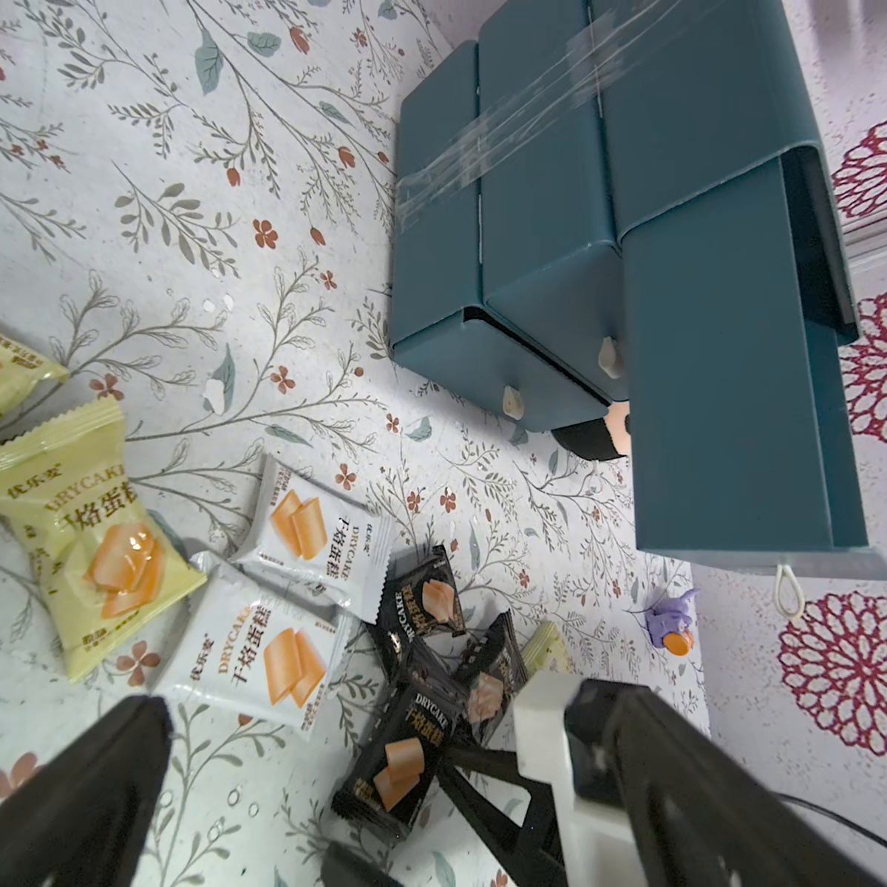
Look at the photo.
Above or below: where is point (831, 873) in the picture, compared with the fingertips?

below

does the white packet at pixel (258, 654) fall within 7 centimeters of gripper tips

no

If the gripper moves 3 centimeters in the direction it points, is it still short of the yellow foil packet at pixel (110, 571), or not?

yes

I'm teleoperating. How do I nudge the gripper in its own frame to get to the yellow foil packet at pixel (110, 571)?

left by 3.8 inches, then down by 0.9 inches, then forward by 2.6 inches

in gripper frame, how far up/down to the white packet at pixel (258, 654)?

down by 3.2 inches

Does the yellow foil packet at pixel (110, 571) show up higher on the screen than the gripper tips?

yes

